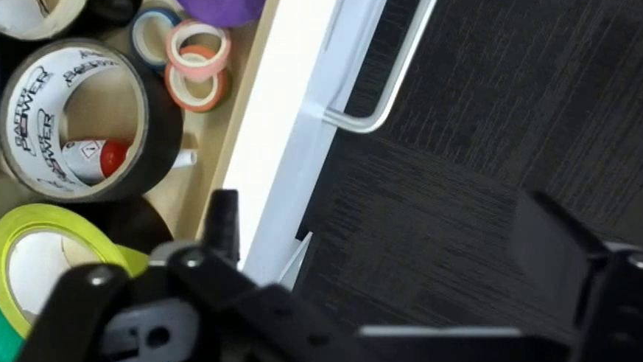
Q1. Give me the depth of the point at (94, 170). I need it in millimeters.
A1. 315 mm

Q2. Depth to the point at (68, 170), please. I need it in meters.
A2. 0.313 m

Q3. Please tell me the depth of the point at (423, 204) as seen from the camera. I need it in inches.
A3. 42.4 in

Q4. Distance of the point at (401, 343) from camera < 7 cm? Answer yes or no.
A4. no

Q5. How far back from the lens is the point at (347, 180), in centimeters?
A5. 109.9 cm

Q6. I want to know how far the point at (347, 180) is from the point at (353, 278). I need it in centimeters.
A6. 22.1 cm

